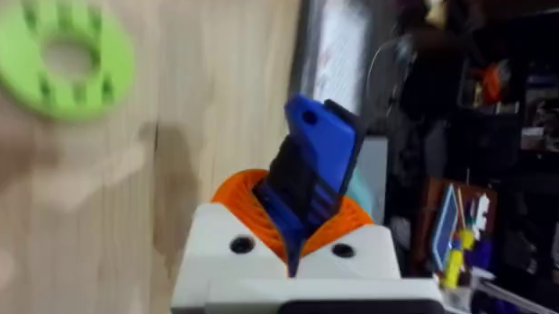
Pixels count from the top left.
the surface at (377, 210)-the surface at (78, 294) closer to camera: the surface at (78, 294)
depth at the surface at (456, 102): 256.3 cm
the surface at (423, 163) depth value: 226.6 cm
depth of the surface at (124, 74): 25.9 cm
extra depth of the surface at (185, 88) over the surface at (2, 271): 9.6 cm
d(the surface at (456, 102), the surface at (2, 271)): 286.4 cm
